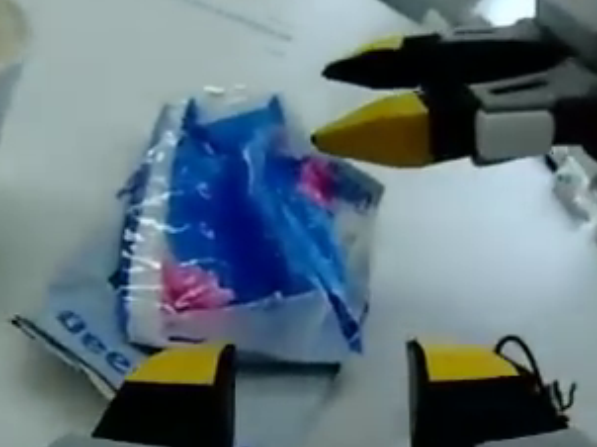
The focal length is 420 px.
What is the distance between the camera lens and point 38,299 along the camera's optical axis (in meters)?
0.136

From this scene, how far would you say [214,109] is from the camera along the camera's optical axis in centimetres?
21.8

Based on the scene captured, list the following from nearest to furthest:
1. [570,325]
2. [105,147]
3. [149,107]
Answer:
[105,147] → [149,107] → [570,325]

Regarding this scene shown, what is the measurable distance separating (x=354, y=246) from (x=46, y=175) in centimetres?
17.1

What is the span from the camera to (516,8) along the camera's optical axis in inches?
85.54

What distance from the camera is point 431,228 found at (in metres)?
0.342

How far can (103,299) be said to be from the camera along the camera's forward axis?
0.142 m

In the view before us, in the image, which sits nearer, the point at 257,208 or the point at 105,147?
the point at 257,208

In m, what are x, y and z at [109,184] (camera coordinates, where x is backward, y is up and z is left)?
(-0.189, 0.017, 0.092)

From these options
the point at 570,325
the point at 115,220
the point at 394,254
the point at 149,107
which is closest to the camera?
the point at 115,220

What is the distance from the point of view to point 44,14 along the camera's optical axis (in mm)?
232

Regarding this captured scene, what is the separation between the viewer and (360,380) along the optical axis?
0.199m

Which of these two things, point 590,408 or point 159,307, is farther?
point 590,408

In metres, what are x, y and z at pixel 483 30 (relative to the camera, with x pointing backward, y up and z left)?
(-0.205, 0.107, -0.107)

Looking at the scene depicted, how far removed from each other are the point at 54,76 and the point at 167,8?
17.0cm

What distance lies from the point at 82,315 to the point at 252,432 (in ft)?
0.246

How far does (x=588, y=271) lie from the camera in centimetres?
55.0

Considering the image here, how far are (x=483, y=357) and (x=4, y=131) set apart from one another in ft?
0.712

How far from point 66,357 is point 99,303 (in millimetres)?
36

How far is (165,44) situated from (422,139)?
24.5cm

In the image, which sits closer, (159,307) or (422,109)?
(422,109)

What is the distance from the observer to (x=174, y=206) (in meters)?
0.181

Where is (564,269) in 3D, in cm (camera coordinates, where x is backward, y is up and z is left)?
(-48.4, -7.4, -35.6)
